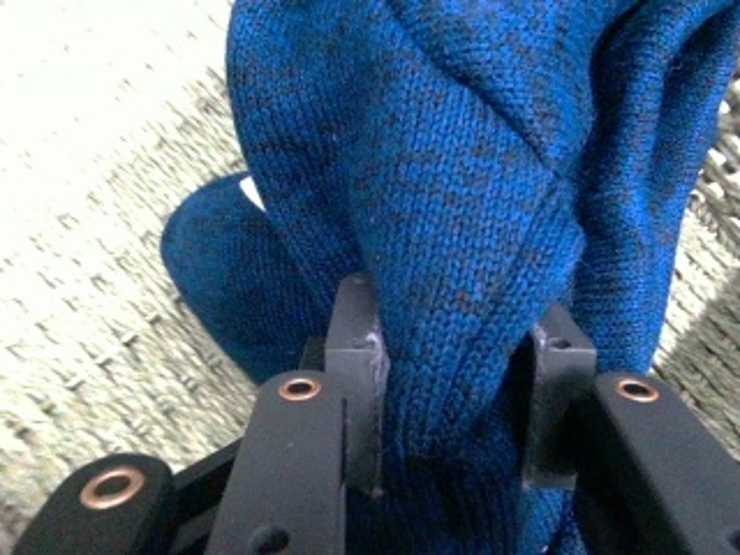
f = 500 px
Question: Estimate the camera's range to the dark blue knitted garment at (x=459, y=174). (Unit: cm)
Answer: Maybe 8.0 centimeters.

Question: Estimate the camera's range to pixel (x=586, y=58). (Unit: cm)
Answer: Maybe 9.0 centimeters.

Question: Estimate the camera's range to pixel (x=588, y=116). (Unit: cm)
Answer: Maybe 9.1 centimeters.

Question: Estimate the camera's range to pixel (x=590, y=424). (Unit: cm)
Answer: Maybe 6.8 centimeters.

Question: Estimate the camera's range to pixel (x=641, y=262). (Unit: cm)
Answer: Maybe 9.4 centimeters.

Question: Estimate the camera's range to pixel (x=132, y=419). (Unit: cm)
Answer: Maybe 17.3 centimeters.

